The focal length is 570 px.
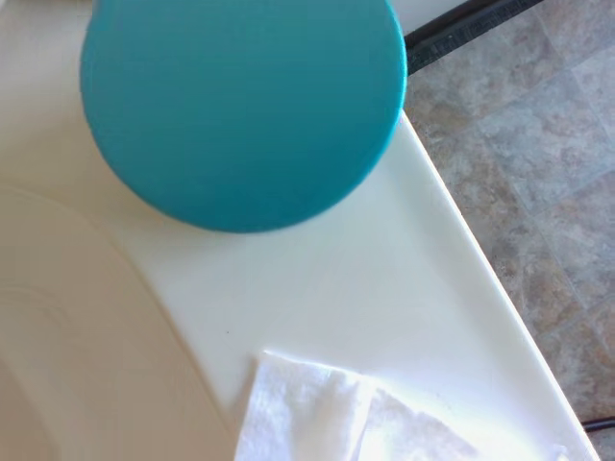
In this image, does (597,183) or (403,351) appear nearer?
(403,351)

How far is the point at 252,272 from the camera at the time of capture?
0.20 metres

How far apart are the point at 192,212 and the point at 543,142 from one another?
1098 millimetres

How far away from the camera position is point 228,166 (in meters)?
0.13

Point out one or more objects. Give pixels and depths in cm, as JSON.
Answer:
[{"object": "tissue", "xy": [327, 424], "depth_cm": 20.4}]

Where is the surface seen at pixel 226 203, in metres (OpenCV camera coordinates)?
(-0.021, -0.007, 0.134)

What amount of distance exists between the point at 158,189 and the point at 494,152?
1054 millimetres

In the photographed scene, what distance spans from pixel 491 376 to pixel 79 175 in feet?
0.54

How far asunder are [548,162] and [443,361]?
3.300 feet

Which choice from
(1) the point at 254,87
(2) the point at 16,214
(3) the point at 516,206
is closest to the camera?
(1) the point at 254,87

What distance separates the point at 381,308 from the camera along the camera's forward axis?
20.8 centimetres

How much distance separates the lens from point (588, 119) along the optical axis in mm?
1122

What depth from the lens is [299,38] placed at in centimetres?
13.5

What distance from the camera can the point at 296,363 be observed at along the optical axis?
0.20m

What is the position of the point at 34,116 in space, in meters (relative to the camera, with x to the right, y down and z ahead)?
(-0.099, -0.041, 0.204)

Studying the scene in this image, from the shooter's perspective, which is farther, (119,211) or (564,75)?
(564,75)

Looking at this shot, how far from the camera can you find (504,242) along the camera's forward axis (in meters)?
1.11

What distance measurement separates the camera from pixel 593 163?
1.12m
